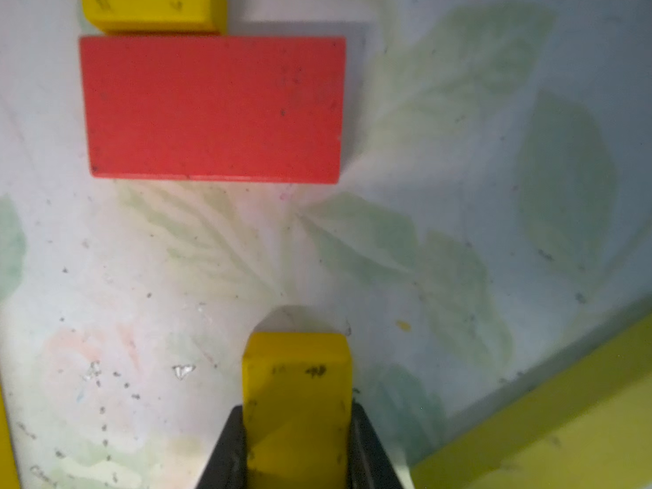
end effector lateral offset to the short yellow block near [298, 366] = 0.1 in right
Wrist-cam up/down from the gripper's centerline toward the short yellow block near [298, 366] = up
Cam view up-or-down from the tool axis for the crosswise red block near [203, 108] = up
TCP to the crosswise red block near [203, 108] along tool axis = 0.4 in
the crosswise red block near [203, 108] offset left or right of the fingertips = 0.8 in left
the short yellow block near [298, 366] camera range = 3.0 in
